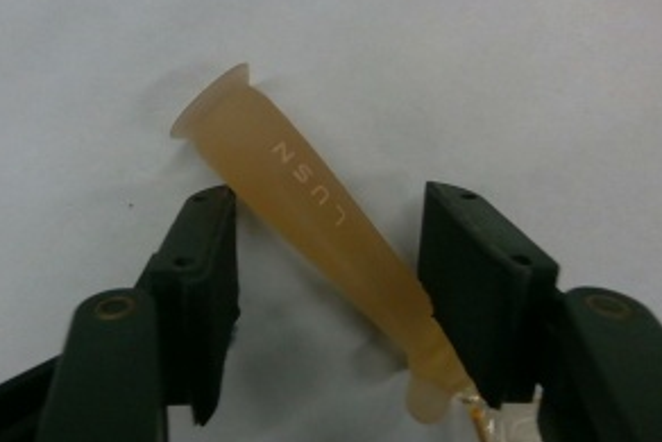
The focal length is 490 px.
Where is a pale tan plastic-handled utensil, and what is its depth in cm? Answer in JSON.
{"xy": [252, 146], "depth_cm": 8.7}
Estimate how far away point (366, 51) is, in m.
0.110
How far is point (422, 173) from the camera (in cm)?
11.0
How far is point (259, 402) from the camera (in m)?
0.109
